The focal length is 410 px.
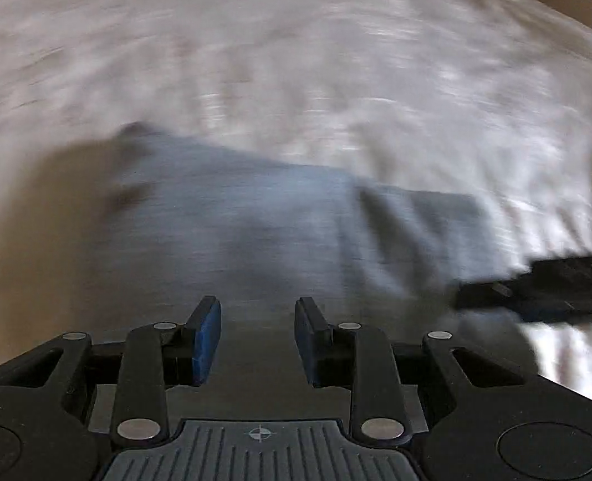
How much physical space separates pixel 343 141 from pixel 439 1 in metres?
0.44

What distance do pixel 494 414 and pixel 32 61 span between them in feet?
1.38

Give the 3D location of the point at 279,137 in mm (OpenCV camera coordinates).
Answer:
(-13, -83, 326)

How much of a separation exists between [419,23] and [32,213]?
53.3cm

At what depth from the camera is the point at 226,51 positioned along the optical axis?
369 mm

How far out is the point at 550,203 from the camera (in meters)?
0.38

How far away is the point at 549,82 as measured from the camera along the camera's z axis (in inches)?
20.33

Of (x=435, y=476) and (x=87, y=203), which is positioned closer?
(x=435, y=476)

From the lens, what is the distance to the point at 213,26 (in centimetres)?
38.8

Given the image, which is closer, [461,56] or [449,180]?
[449,180]

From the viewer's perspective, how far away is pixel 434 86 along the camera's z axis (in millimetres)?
429

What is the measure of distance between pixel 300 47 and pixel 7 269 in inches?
13.64

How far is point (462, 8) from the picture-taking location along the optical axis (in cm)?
58.8

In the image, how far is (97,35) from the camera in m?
0.34

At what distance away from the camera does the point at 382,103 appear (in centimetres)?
38.6

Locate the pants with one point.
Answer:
(291, 220)

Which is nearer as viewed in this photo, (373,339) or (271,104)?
(373,339)

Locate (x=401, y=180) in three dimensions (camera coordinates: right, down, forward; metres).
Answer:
(0.088, -0.049, 0.334)
